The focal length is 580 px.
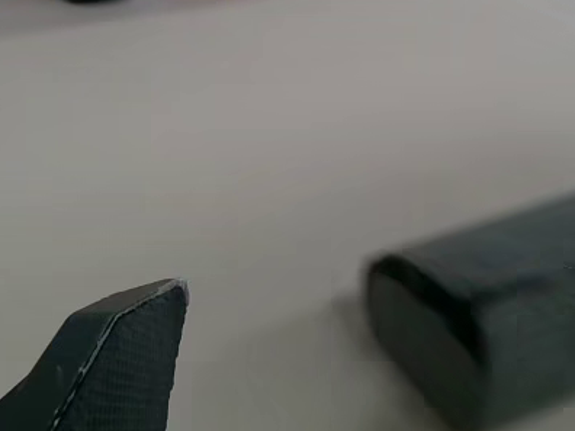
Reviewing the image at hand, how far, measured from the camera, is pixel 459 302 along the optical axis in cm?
13.3

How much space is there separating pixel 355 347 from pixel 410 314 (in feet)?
0.10

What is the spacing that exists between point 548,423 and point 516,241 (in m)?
0.05

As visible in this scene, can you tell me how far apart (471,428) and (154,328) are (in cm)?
9.2

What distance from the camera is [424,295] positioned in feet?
0.47

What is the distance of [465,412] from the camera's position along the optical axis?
0.14 m

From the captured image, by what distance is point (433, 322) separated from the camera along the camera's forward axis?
0.14 m

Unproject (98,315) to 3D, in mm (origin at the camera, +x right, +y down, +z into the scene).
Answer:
(-25, 13, 77)

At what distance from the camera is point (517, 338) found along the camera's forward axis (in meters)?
0.13

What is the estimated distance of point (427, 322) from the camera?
14.4 cm

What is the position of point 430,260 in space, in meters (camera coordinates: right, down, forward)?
(0.038, 0.012, 0.149)

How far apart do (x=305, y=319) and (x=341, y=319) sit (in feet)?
0.04

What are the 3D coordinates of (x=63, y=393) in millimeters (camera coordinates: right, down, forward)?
(-24, 20, 63)

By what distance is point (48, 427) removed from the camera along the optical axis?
6.0 centimetres

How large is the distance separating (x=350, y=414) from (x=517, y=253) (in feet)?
0.21

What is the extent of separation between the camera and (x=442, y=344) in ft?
0.46

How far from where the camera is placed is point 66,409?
0.203 feet
